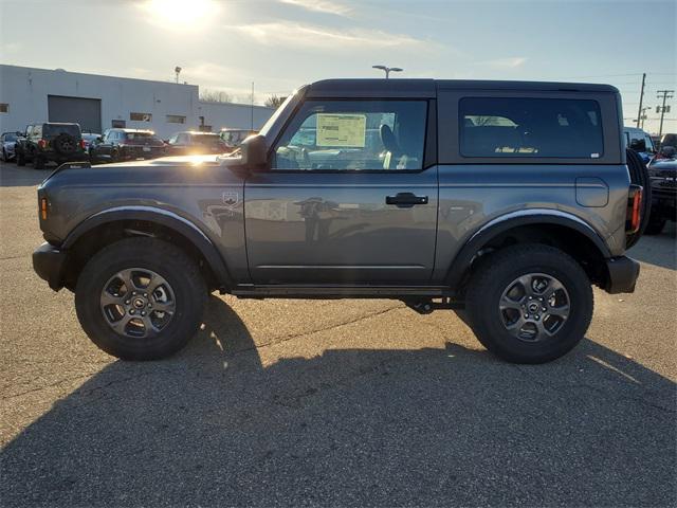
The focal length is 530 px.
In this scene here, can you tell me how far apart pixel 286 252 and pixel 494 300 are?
5.00 feet

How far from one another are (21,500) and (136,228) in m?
2.04

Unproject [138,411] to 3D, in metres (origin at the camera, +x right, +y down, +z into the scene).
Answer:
(-1.19, 0.93, 3.15)

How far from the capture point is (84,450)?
2732 mm

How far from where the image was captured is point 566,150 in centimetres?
378

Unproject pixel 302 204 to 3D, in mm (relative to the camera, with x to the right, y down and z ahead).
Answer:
(-252, -340, 3672)

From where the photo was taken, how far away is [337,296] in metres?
3.86

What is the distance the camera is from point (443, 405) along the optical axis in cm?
326

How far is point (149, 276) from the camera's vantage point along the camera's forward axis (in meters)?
3.79

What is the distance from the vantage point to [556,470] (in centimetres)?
265

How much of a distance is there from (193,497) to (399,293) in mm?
2017

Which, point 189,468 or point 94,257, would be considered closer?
point 189,468

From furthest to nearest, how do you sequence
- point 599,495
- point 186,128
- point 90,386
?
point 186,128 → point 90,386 → point 599,495

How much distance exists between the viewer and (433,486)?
250cm

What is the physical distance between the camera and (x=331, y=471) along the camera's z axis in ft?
8.50

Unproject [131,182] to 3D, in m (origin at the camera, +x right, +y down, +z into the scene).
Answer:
(-1.44, -0.50, 3.70)

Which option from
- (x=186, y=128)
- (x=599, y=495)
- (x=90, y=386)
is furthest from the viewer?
(x=186, y=128)

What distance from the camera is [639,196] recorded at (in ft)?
12.3

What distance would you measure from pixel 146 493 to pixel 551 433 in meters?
2.15

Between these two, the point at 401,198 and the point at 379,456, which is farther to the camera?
the point at 401,198

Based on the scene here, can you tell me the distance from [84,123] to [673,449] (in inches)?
1854

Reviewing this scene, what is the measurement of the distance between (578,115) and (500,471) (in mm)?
2543

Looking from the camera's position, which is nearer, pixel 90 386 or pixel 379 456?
pixel 379 456
